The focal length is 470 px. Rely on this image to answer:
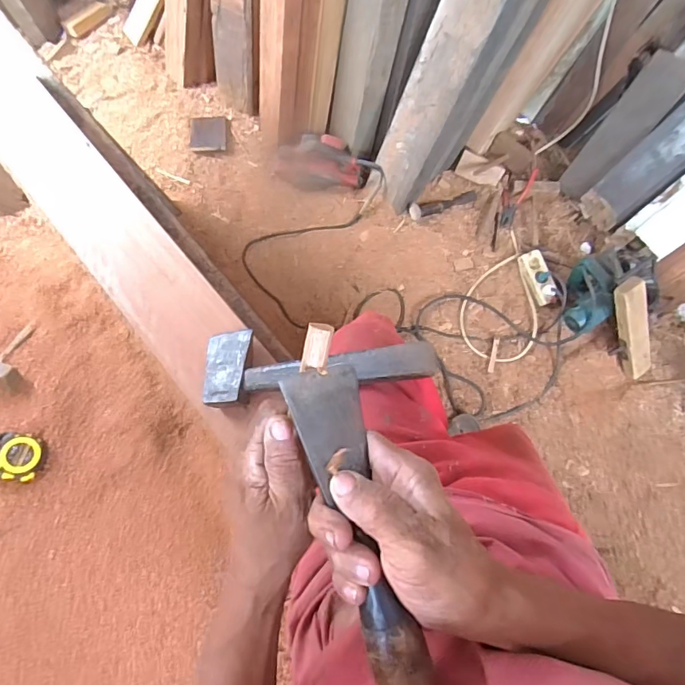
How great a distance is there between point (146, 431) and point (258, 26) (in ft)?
3.634

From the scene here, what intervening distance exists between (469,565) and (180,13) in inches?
64.50

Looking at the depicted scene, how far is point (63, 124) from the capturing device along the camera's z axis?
81.4cm

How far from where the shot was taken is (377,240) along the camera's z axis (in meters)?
1.424

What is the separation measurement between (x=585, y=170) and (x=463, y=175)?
0.337 meters

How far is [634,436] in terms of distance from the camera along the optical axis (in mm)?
1287

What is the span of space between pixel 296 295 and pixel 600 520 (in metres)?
1.037

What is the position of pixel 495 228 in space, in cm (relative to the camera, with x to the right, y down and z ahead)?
(46.2, -34.4, 141.0)

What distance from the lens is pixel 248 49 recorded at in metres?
1.317

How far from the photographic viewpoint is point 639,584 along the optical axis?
1.201 m

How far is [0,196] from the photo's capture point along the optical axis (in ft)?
4.424

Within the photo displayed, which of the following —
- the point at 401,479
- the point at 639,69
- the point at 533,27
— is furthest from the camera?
the point at 639,69

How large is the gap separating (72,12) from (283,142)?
1.017 m

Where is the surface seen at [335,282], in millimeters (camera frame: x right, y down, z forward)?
(-20, -177, 1370)

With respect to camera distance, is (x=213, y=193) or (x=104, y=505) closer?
(x=104, y=505)

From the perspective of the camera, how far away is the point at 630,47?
122.4 centimetres

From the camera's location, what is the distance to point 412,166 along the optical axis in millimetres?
1282

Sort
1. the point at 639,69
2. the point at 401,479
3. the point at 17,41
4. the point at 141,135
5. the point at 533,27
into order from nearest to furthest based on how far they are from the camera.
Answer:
the point at 401,479 → the point at 17,41 → the point at 533,27 → the point at 639,69 → the point at 141,135

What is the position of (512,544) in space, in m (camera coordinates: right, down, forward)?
(0.169, 0.200, 0.462)

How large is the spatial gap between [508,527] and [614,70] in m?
1.342

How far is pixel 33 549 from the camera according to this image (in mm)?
687

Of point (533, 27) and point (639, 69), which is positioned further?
point (639, 69)

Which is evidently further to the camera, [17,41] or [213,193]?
[213,193]
